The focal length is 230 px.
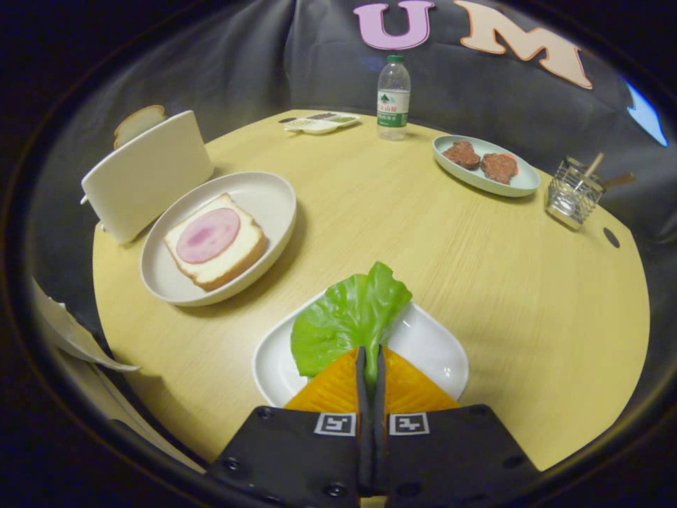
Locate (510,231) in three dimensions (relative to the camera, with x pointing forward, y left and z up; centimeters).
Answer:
(23.8, -21.9, 3.7)

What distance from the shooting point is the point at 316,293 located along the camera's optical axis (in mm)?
205

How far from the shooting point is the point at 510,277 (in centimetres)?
19.4

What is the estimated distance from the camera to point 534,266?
0.199 m

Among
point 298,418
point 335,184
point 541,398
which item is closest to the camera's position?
point 298,418

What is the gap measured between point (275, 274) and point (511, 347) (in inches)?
9.34

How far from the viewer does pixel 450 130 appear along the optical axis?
532 millimetres

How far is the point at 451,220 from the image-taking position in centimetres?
25.4

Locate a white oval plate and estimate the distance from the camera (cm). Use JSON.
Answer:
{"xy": [267, 200], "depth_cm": 28.3}

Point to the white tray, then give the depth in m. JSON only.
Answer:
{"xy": [434, 349], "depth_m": 0.156}

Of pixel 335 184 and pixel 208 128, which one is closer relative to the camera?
pixel 335 184

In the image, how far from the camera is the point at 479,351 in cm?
15.1

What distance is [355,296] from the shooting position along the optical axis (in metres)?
0.162

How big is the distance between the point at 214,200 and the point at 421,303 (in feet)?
0.930

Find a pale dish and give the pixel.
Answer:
(513,183)

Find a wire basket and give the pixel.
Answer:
(574, 194)

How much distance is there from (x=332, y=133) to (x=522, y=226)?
0.435 metres

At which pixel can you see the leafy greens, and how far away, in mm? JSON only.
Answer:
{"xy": [345, 320], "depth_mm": 153}

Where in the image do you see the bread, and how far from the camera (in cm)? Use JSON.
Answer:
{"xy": [216, 243], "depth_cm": 21.4}

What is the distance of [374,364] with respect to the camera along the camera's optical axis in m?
0.117

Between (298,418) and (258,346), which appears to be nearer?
(298,418)

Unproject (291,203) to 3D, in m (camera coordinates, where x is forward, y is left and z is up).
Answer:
(0.252, 0.054, 0.065)

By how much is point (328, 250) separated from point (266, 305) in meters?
0.089
